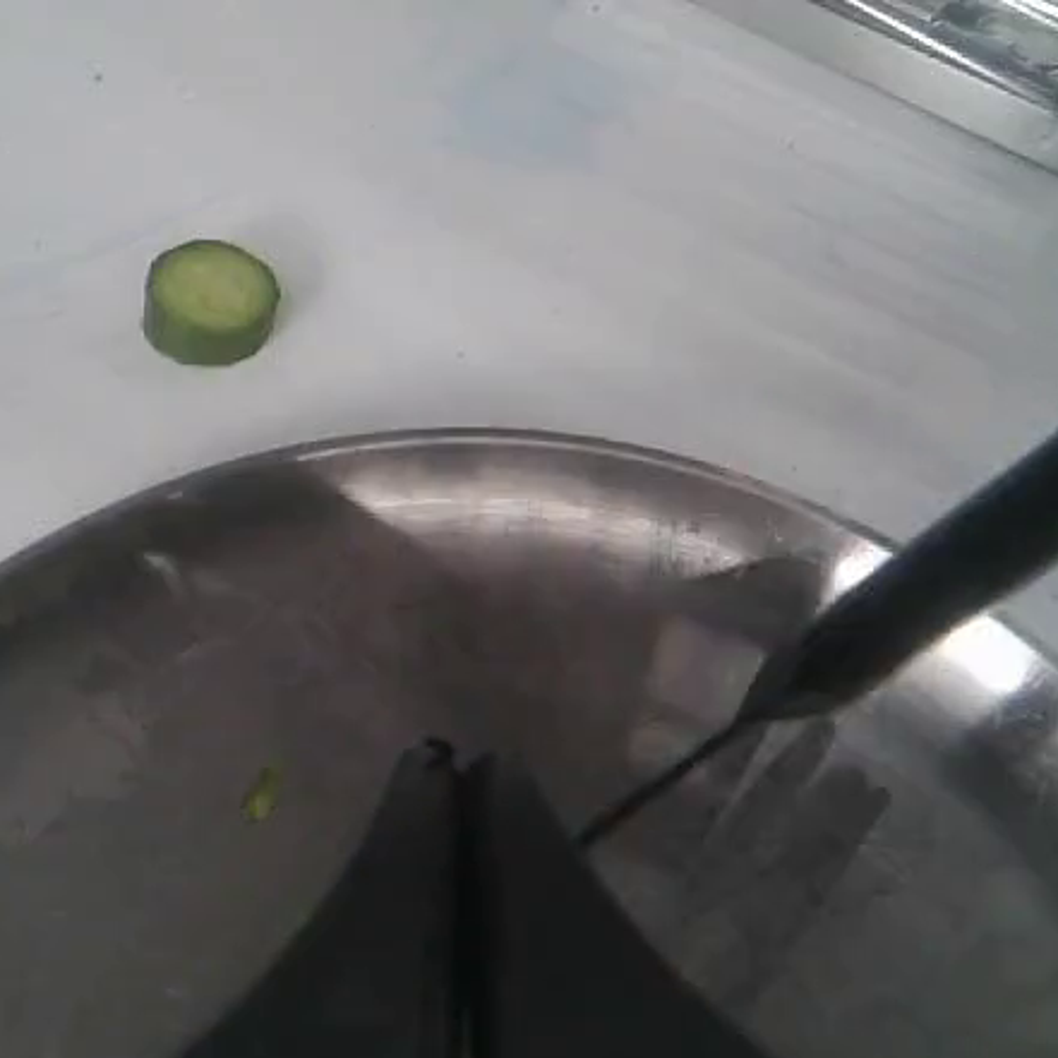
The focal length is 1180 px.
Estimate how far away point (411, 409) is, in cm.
25.2
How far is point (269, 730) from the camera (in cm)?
20.9
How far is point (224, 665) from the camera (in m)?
0.214
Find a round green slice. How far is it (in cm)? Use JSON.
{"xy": [214, 298], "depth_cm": 24.9}
